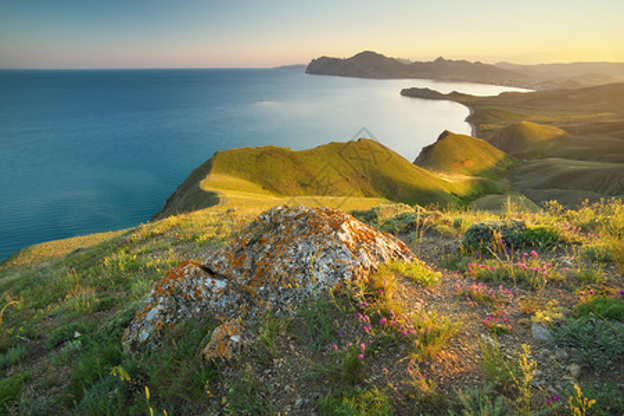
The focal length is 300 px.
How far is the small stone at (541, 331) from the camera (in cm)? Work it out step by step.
Opposite edges: (531, 332), (550, 332)
Real size: about 24.1 cm
Size in pixels = 550 - 531 = 19 px
Depth = focal length * real size / size in pixels = 300 * 24.1 / 19 = 380.5 cm
